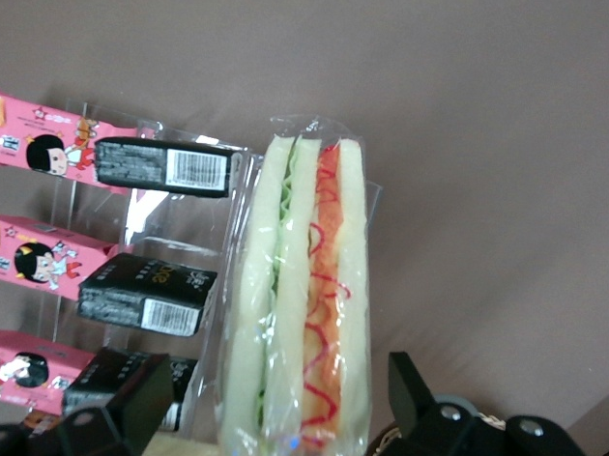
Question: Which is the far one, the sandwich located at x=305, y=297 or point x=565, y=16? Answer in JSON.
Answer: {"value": "point x=565, y=16"}

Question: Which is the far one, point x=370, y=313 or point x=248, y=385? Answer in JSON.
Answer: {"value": "point x=370, y=313"}

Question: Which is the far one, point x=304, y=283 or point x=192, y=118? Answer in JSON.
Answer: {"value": "point x=192, y=118"}

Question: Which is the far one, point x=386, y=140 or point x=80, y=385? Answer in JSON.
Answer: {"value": "point x=386, y=140"}

